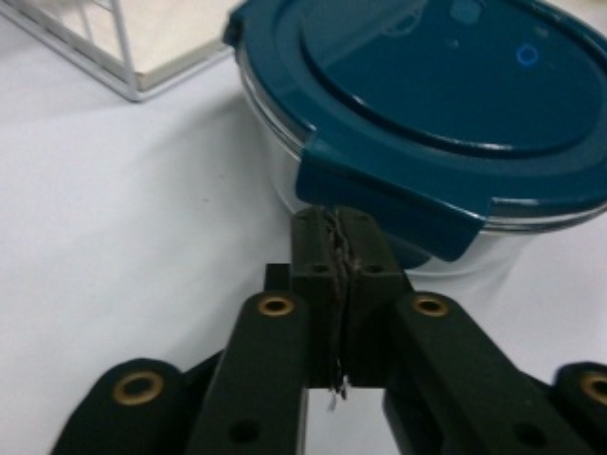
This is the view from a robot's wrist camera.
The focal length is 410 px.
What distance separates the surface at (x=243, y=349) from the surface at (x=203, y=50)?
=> My estimate is 0.215 m.
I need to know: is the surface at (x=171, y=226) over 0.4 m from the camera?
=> No
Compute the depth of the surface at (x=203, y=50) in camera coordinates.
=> Maybe 0.232 m.
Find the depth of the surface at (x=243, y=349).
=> Roughly 0.060 m from the viewpoint.
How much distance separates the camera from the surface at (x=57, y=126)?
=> Looks like 0.196 m.
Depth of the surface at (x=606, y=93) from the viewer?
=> About 0.150 m.
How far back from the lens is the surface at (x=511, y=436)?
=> Maybe 0.047 m.
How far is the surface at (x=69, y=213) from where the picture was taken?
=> It's 0.168 m away.
